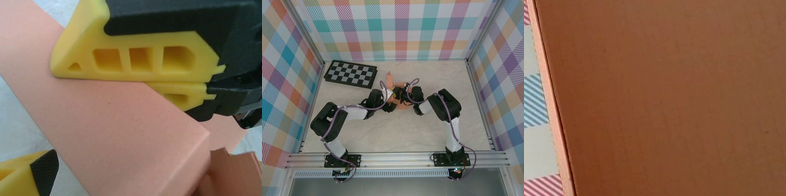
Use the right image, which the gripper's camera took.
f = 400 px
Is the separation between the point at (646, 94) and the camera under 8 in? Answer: Yes
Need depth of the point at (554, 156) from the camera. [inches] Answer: 25.5
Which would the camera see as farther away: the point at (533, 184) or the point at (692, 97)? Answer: point at (533, 184)
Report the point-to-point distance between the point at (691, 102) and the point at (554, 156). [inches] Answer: 21.9
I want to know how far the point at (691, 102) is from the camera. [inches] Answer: 5.0
